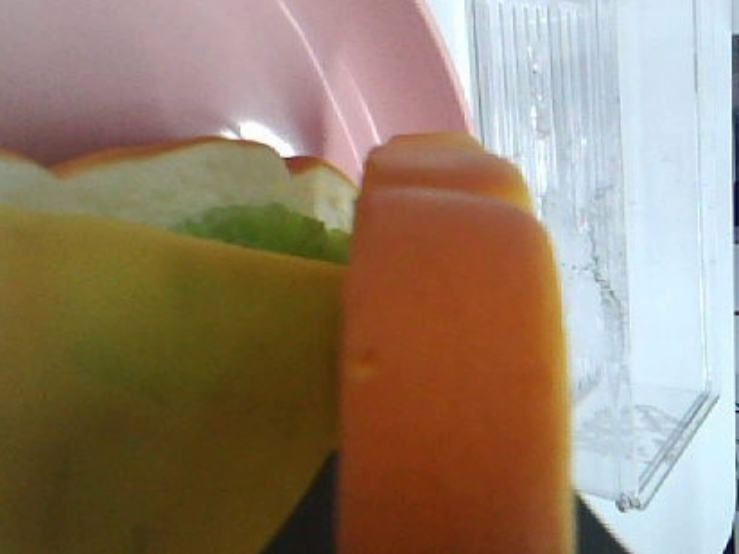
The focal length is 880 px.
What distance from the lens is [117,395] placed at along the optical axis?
13.4cm

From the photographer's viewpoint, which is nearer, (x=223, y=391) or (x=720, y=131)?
(x=223, y=391)

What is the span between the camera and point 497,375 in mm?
73

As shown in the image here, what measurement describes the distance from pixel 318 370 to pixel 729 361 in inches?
23.28

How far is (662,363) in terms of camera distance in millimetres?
418

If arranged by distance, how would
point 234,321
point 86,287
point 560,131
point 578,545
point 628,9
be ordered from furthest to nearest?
1. point 628,9
2. point 560,131
3. point 234,321
4. point 86,287
5. point 578,545

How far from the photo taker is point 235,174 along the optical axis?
0.17 meters

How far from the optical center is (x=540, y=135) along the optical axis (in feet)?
1.14

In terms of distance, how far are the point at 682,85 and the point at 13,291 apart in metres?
0.34

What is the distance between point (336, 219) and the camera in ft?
0.62

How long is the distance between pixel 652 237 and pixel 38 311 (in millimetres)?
346

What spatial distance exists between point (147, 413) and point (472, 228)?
0.08 m

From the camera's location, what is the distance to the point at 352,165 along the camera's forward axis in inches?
8.74

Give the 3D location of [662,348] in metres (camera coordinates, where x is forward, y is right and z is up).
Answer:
(0.419, 0.141, -0.035)

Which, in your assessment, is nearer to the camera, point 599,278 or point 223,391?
point 223,391

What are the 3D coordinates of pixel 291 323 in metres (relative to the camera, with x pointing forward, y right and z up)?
(0.162, -0.014, -0.008)

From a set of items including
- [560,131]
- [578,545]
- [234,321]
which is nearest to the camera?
[578,545]

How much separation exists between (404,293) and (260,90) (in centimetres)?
13.4

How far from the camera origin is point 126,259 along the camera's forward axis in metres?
0.14

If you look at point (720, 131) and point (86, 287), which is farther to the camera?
point (720, 131)

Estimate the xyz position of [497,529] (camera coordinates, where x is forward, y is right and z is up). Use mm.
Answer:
(70, 10, -20)

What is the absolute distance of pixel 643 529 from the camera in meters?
0.49

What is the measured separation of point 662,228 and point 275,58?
0.27 meters
